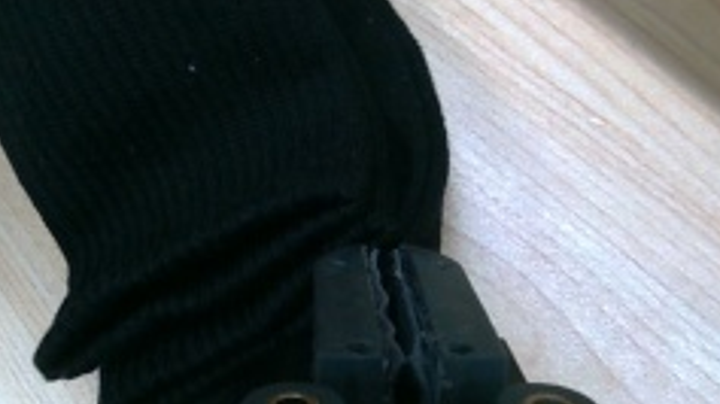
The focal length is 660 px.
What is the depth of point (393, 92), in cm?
12.3
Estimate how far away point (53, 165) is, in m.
0.117
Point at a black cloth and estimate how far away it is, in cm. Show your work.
Pixel: (168, 28)
Edges: (31, 197), (420, 56)
Size in pixels = √((420 − 31)² + (197 − 56)²) = 414 px
Physical size ≈ 7.6 cm
Distance = focal length × physical size / size in pixels = 660 × 7.6 / 414 = 12.1 cm
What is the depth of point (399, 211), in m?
0.118
